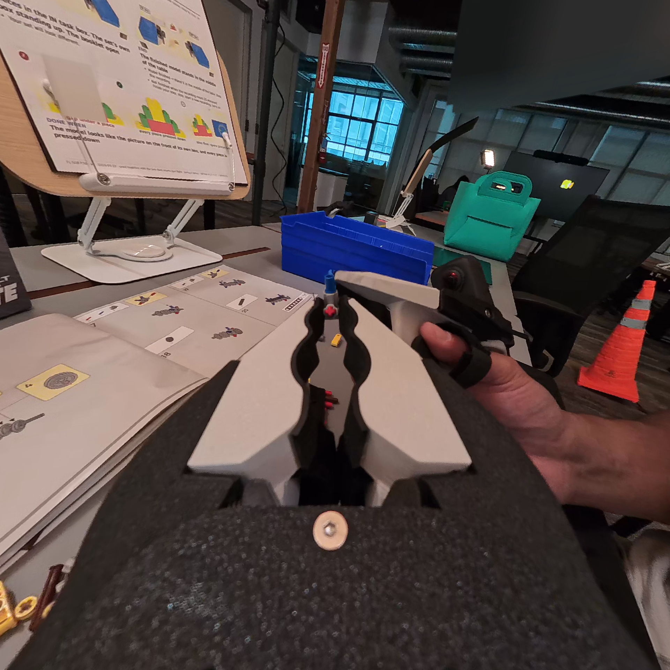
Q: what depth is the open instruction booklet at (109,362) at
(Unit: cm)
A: 25.3 cm.
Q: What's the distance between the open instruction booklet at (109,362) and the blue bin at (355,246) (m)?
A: 0.383 m.
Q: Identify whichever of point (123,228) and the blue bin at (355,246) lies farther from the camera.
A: Point (123,228).
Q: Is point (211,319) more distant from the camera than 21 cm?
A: Yep.
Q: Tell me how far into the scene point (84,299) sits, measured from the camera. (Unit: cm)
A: 34.9 cm.
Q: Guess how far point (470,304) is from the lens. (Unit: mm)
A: 173 mm.
